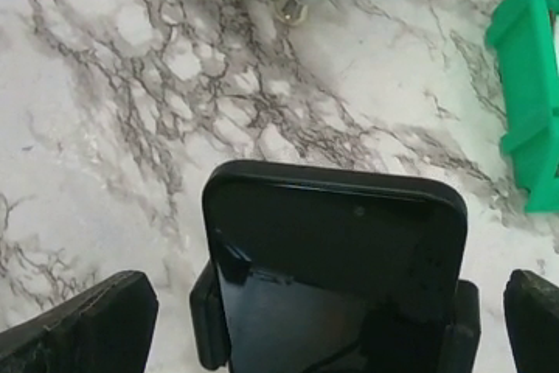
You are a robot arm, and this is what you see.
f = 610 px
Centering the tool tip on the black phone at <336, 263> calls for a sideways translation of 0.2 cm to the right.
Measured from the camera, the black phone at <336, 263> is 16.7 cm away.
